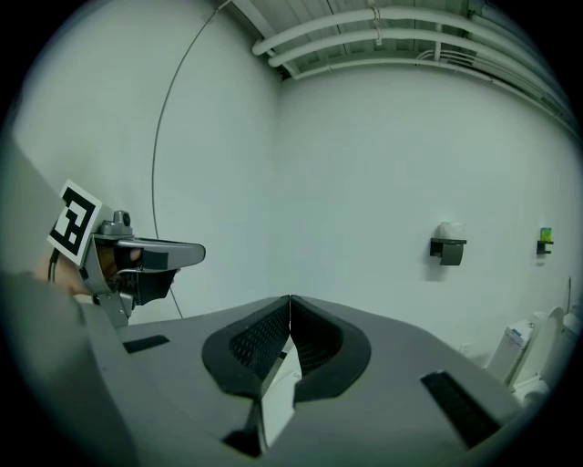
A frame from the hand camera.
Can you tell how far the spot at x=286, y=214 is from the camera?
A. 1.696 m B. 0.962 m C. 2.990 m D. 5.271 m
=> B.
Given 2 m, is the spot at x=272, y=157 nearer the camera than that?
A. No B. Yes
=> B.
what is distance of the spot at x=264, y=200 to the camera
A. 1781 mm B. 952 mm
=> B.
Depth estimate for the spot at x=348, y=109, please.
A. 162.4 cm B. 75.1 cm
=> B.
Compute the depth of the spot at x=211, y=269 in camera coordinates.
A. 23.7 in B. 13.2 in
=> A.
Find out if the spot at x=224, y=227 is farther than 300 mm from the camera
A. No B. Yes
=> B.
